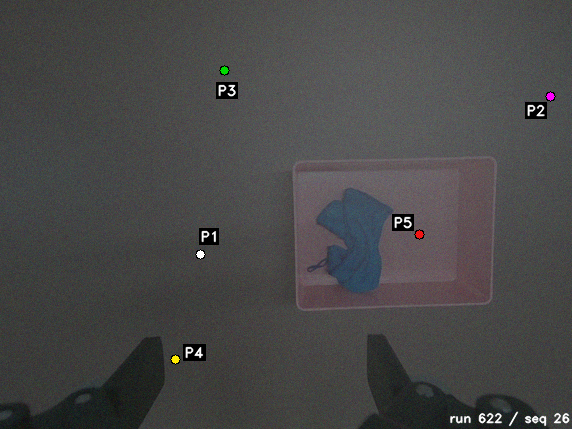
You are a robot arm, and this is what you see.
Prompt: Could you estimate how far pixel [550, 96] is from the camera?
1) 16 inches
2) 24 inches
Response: 2)

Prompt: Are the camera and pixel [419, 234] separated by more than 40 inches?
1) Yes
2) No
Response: 2)

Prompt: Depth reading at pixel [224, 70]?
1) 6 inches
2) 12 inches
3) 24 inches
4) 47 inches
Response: 3)

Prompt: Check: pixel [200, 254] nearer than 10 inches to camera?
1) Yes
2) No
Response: 2)

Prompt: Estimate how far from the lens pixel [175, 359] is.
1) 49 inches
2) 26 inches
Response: 2)

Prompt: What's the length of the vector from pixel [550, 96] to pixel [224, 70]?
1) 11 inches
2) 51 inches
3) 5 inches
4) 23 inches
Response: 4)

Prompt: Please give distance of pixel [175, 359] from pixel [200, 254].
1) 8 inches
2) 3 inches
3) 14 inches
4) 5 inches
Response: 1)

